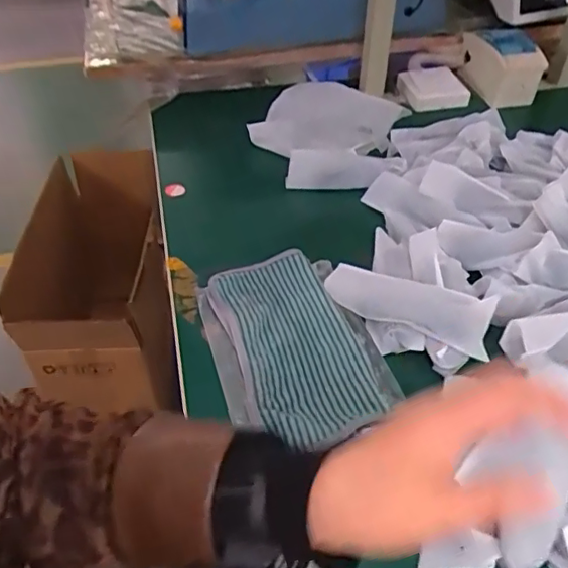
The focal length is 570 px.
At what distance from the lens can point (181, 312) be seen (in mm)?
560

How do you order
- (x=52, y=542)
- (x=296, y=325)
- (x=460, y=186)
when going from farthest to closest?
(x=460, y=186), (x=296, y=325), (x=52, y=542)

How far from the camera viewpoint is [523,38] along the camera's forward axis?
34.53 inches

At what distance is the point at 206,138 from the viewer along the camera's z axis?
30.67 inches

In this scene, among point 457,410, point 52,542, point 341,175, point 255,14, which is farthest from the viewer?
point 255,14

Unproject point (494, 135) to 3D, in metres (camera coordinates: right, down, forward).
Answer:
(0.275, -0.194, 0.742)

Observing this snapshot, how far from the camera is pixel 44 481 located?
31.1 cm

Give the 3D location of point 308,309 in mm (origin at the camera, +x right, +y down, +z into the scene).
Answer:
(24, 25, 560)

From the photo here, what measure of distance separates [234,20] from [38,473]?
66.6 centimetres

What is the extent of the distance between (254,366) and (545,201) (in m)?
0.336

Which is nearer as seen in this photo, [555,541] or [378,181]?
[555,541]

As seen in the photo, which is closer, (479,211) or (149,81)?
(479,211)

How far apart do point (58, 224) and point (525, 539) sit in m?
1.298

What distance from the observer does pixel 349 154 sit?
71.0cm

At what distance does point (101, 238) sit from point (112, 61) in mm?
676

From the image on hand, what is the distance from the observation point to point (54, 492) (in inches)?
12.24

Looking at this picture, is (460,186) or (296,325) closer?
(296,325)

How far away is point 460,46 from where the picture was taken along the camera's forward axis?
92.7cm

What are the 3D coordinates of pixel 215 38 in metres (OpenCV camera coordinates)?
(-0.101, -0.357, 0.829)

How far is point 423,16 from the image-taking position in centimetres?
86.4

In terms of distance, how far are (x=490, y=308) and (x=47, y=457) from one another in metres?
0.377

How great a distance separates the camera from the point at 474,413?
267 millimetres

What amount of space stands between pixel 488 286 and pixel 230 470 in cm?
34.2
